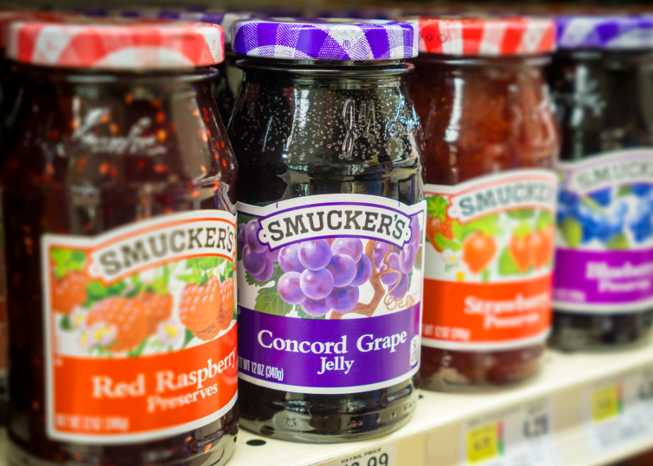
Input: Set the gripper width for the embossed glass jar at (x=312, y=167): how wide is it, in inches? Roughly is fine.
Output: 2 inches.
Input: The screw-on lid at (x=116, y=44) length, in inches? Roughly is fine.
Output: 2 inches.
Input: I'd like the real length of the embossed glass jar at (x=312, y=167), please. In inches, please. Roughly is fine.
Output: 5 inches.
